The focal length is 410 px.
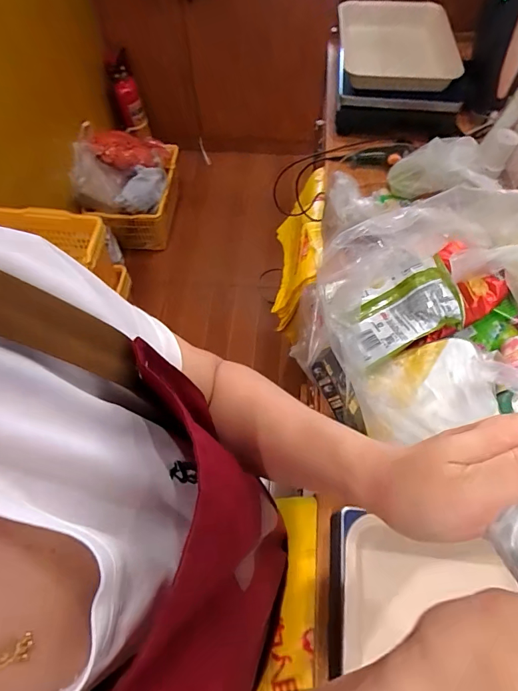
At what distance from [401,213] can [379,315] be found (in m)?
0.17

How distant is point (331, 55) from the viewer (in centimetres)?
116.4

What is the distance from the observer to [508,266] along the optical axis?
597mm

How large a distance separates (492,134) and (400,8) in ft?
1.41

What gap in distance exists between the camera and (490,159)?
857 mm

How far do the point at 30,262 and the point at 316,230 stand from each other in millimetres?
835

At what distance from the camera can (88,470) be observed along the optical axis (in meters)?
0.20

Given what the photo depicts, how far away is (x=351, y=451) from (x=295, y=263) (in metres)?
0.83

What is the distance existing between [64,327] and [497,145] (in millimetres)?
948

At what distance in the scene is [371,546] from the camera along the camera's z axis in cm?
46.5

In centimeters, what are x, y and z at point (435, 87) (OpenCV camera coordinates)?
(39.0, -56.9, 90.0)

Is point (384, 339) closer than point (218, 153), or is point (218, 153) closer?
point (384, 339)

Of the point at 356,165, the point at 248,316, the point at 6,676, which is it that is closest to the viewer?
the point at 6,676

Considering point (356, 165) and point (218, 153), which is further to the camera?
point (218, 153)

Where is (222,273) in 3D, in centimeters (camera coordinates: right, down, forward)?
(-15.2, -29.9, 170.4)

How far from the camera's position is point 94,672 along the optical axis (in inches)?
6.55

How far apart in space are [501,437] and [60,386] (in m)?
0.21

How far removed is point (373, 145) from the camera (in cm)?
93.6

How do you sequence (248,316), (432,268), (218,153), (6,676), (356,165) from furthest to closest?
(218,153), (248,316), (356,165), (432,268), (6,676)

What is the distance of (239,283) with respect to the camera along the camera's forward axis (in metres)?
1.69

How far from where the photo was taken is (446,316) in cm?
59.8

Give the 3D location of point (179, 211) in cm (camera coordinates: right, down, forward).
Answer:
(-33.5, -56.5, 171.9)

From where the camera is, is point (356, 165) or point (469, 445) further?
point (356, 165)
